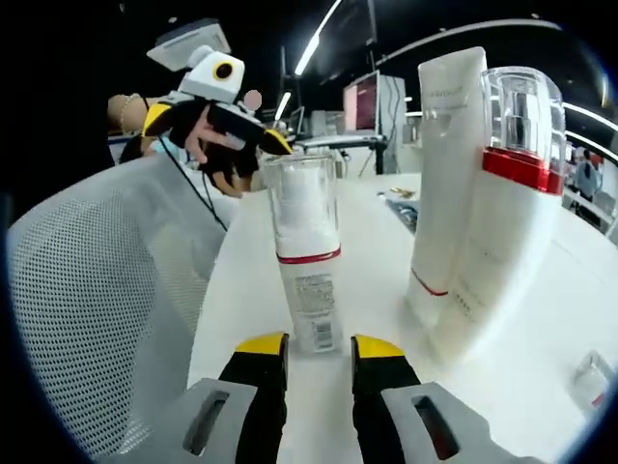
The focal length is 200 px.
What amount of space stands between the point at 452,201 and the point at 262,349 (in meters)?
0.123

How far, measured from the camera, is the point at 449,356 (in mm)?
96

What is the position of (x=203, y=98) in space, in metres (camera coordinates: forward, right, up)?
(0.177, -0.148, 0.180)

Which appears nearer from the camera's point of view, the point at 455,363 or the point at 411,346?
the point at 455,363

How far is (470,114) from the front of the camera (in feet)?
0.219

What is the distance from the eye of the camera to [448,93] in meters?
0.075

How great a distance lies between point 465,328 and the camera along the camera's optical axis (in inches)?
3.24

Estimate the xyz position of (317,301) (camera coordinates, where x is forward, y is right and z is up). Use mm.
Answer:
(97, -2, -29)

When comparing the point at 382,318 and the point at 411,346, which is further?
the point at 382,318

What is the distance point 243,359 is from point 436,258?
0.395 feet

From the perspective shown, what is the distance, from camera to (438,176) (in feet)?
0.334

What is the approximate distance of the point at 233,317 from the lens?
15.9 centimetres

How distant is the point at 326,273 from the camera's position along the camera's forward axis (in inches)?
3.68

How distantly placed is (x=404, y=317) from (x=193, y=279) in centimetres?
23.8

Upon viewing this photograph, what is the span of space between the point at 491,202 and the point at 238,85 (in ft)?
0.959

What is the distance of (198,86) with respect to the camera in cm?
15.8

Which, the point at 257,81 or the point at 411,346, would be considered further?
the point at 257,81

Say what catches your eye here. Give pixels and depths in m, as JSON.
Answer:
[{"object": "small bottle", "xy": [302, 253], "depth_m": 0.091}]
